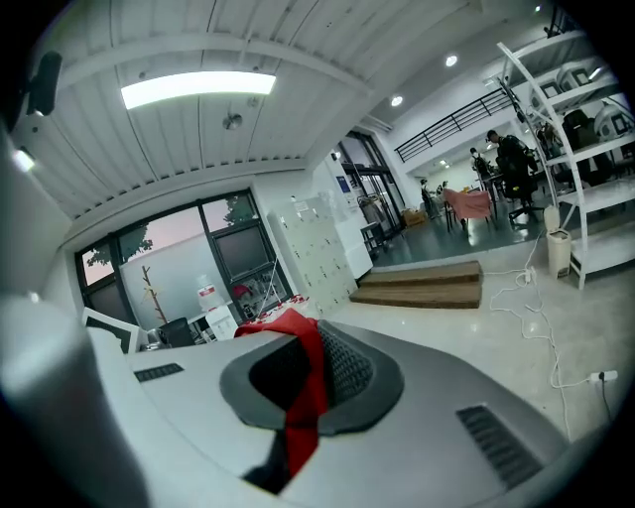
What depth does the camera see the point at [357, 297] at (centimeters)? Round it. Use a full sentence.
The distance between the lens and the point at [357, 297] is 214 centimeters.
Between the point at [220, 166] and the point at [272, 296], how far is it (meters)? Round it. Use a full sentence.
The point at [272, 296] and the point at [220, 166] are 2.26 meters apart.
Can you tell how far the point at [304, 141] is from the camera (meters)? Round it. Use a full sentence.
Seen from the camera, the point at [304, 141] lies at a depth of 2.25 meters.
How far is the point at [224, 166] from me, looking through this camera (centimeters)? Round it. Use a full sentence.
The point at [224, 166] lies at roughly 193 centimeters from the camera.
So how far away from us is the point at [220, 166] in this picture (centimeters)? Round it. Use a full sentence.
The point at [220, 166] appears at a camera distance of 189 centimeters.
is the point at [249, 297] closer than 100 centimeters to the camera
no
